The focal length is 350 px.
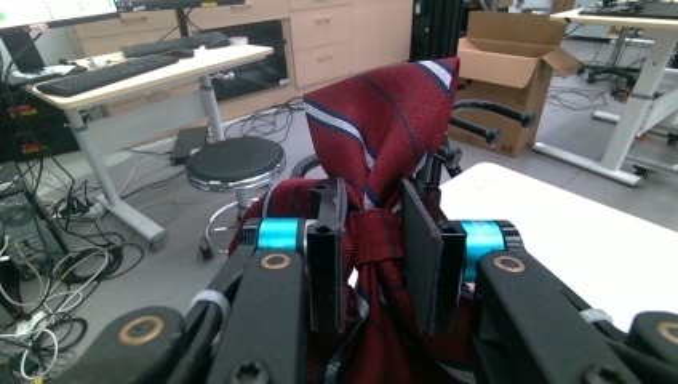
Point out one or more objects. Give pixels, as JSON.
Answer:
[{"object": "red striped tie", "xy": [376, 152]}]

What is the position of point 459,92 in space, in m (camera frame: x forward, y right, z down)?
(1.984, 0.690, -0.574)

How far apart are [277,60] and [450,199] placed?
98.24 inches

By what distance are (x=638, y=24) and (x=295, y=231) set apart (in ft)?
6.206

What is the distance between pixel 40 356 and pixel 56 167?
4.653 feet

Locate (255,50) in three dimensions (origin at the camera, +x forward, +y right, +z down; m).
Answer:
(1.447, -0.352, -0.592)

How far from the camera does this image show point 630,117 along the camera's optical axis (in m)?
1.552

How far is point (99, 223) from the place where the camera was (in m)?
1.529

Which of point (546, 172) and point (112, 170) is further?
point (112, 170)

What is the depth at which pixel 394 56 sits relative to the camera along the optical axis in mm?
3402

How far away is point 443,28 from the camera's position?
1.145m

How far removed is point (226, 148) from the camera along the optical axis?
117.3 cm

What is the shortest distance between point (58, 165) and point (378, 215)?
2534 millimetres

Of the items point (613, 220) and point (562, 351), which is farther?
point (613, 220)

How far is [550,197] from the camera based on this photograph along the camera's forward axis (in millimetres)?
524

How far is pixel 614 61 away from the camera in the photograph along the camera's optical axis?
3.138 meters

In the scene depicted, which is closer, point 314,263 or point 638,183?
point 314,263

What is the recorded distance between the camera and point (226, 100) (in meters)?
2.505
